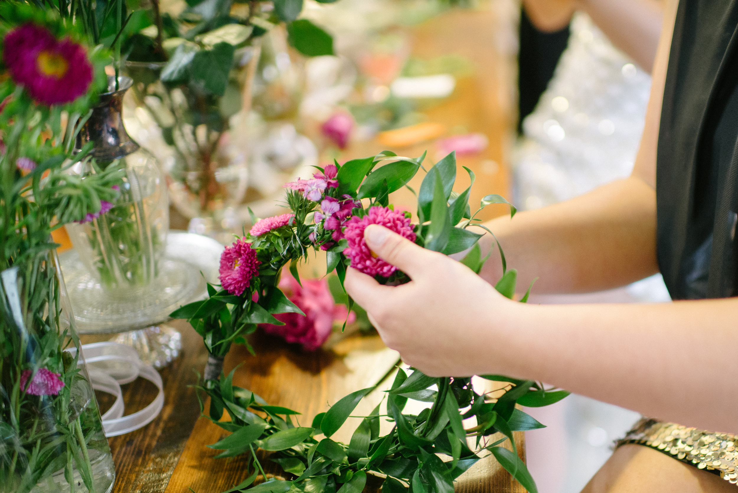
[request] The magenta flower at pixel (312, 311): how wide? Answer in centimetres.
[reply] 7.9 cm
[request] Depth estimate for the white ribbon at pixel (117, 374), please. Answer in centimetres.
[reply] 76.1 cm
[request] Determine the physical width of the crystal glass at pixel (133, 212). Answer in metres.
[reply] 0.106 m
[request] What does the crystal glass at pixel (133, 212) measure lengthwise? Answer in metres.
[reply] 0.213 m
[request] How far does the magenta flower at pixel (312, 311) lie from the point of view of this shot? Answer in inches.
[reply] 31.6 in
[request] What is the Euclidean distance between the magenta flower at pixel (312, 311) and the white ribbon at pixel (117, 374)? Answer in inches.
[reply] 8.5 in
